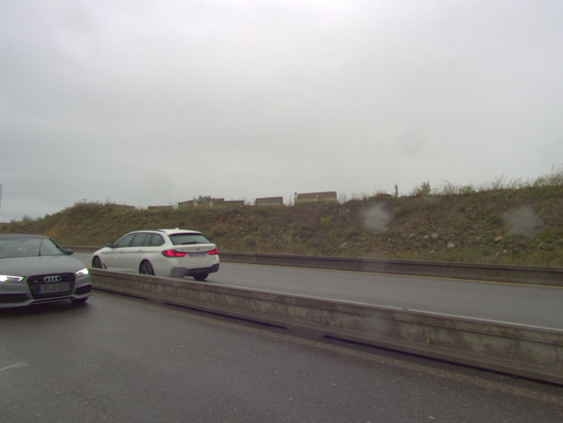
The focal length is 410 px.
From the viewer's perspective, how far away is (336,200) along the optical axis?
30162 millimetres

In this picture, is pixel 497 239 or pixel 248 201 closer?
pixel 497 239

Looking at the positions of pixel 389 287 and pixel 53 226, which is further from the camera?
pixel 53 226

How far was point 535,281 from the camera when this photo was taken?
1029 cm

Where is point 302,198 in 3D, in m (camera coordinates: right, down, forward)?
(1.65, -1.02, 32.04)

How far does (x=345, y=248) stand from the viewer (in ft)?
73.4

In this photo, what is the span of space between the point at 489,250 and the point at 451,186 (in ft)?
20.3

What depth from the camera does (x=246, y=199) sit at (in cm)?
3322

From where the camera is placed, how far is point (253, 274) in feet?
32.6

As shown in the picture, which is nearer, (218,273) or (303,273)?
(218,273)

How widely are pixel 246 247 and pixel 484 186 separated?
679 inches

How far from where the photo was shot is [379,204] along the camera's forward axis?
84.3 ft

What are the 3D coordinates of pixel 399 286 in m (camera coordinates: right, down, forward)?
(3.00, 1.85, 10.26)

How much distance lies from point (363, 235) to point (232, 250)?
14.7 metres

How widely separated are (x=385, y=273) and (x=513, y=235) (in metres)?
8.53

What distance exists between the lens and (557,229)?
17258 mm

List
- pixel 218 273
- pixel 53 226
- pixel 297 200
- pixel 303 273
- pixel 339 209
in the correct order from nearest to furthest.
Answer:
1. pixel 218 273
2. pixel 303 273
3. pixel 339 209
4. pixel 297 200
5. pixel 53 226

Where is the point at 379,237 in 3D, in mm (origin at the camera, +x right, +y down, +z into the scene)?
(5373, 1372, 22371)

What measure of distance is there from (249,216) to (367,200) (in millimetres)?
8944

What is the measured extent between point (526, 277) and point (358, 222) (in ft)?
48.1

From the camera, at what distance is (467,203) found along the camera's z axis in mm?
21468

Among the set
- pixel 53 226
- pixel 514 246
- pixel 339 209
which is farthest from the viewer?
pixel 53 226

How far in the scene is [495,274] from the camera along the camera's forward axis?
436 inches
